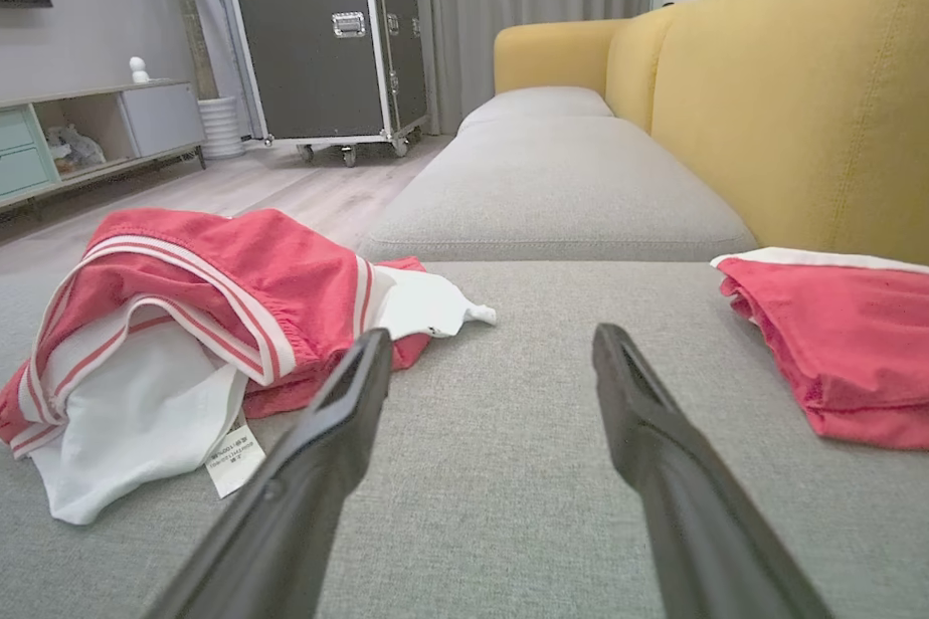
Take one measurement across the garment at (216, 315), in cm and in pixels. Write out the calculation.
True size ≈ 13.3 cm
Endpoints: (164, 210), (265, 415)
Size in pixels = √((265 - 164)² + (415 - 210)²) = 229 px
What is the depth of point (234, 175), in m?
2.706
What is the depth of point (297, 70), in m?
2.543
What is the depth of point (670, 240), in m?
0.632
